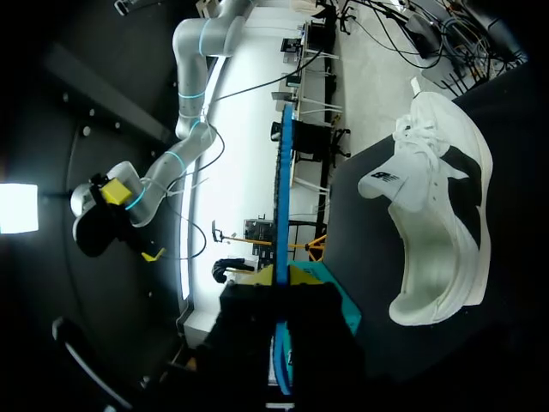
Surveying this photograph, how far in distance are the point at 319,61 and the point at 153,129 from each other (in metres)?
3.567

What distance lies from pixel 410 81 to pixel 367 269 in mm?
1497

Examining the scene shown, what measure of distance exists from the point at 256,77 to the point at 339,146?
2245 millimetres

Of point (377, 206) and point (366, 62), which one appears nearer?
point (377, 206)

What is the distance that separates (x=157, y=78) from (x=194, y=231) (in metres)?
3.105

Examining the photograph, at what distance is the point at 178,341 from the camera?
2.691 meters

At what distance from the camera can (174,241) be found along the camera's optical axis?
10.093ft

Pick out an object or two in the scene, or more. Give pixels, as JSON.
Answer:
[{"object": "shoe", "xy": [437, 215]}, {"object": "insole", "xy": [282, 215]}]

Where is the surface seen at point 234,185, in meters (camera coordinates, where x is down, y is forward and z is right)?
(-0.290, 3.170, -0.784)

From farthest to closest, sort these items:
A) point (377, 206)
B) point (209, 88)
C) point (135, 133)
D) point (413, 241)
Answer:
1. point (209, 88)
2. point (135, 133)
3. point (377, 206)
4. point (413, 241)

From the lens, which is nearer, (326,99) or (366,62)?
(366,62)

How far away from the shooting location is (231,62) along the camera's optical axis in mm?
3056

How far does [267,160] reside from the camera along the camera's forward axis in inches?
125.05

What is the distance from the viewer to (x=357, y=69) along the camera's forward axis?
1852 millimetres

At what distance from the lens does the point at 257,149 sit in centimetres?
316.8

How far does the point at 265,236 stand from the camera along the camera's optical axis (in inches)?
109.99

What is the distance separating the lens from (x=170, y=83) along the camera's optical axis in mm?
2626

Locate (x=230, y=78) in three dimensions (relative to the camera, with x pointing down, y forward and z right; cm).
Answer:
(-260.7, 307.6, -101.6)
